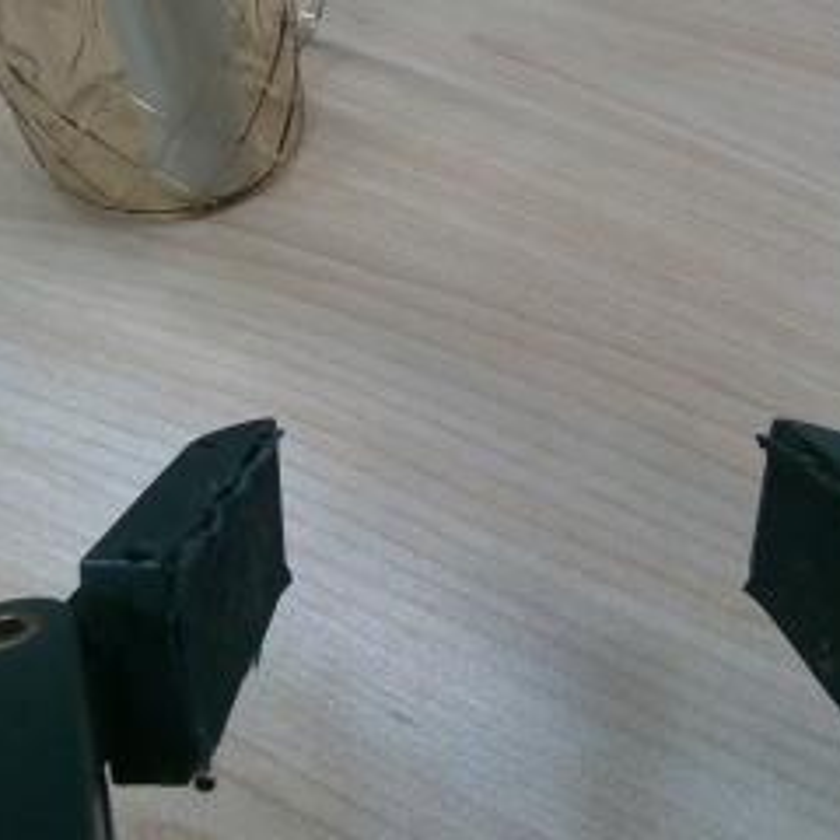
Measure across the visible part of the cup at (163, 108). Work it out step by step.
True span ~ 6.7 cm
Opposite edges: (12, 108), (302, 108)
Apparent span = 302 - 12 = 290 px
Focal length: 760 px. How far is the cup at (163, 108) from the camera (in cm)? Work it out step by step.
Depth = focal length * true span / apparent span = 760 * 6.7 / 290 = 17.6 cm
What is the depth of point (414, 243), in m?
0.191
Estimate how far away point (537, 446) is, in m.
0.160
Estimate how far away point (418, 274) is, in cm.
18.5
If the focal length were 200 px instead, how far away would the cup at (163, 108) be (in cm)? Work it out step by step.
Depth = focal length * true span / apparent span = 200 * 6.7 / 290 = 4.6 cm
